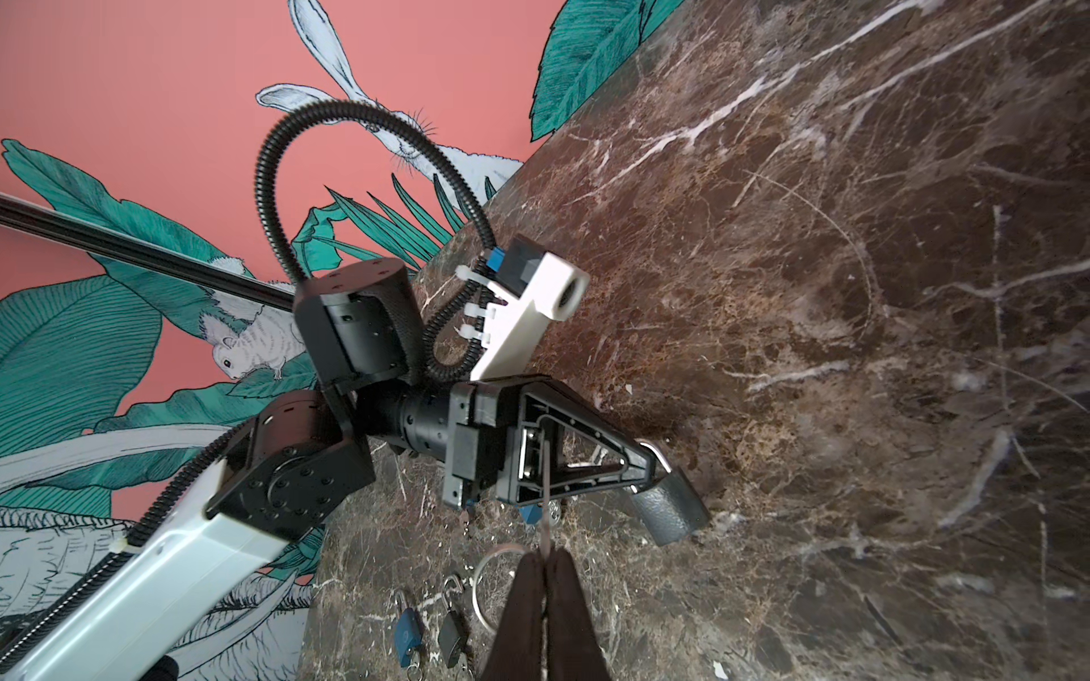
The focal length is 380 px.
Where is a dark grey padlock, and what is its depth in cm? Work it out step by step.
Location: (671, 509)
Edge pixels: (635, 507), (685, 475)
Size in the image = sqrt((685 - 635)**2 + (507 - 475)**2) = 59 px
True size ~ 3.1 cm
Distance = focal length * true size / size in the image = 380 * 3.1 / 59 = 20.0 cm
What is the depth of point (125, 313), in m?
0.69
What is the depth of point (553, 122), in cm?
49.7
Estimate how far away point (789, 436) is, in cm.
19.8
